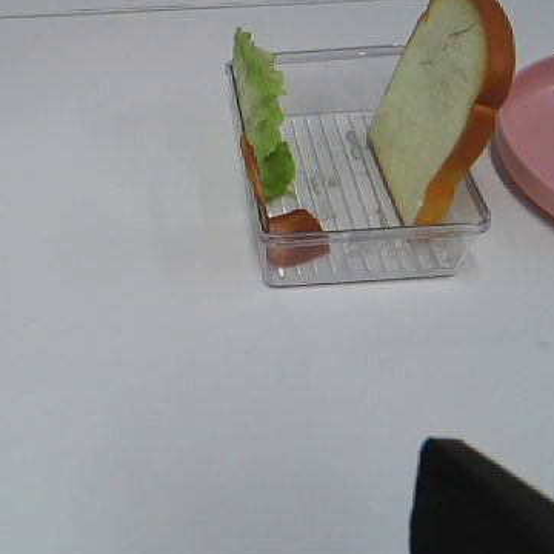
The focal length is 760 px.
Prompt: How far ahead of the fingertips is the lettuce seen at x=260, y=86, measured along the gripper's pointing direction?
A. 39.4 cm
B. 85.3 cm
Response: A. 39.4 cm

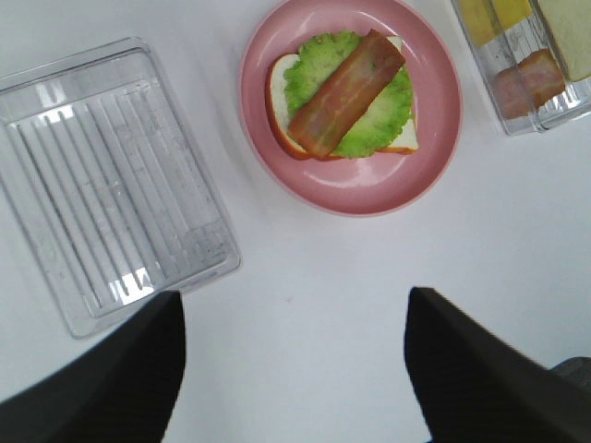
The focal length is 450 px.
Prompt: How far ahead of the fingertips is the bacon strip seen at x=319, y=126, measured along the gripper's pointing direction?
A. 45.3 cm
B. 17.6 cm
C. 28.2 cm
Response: C. 28.2 cm

